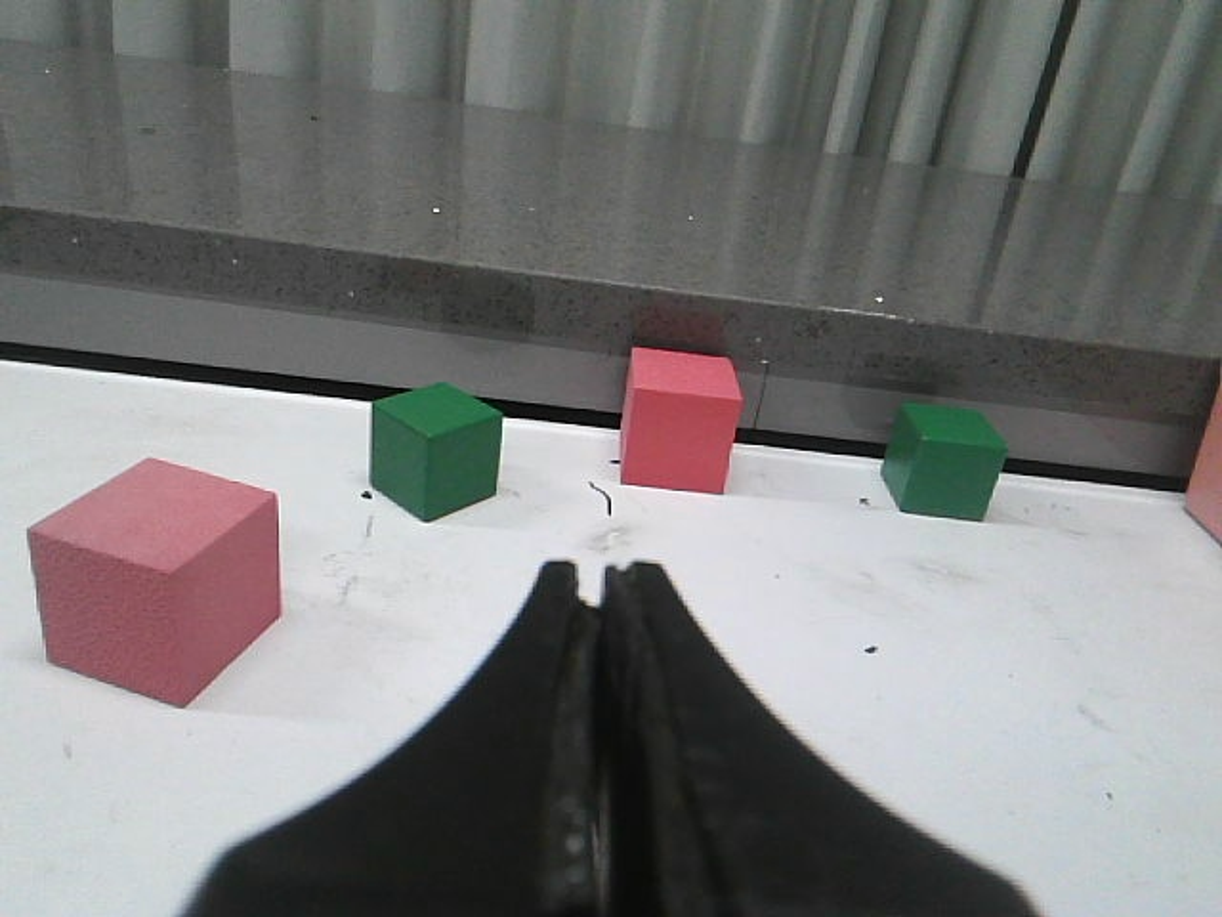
Input: If the arm on the image's right takes whichever of the two is further right, which does it take, the green cube at pixel [436, 449] or the pink cube at pixel [153, 575]?
Output: the green cube
Input: In a mirrored copy of the camera image, which side of the pink cube at pixel [153, 575] would the green cube at pixel [436, 449] appear on: right or left?
Output: left
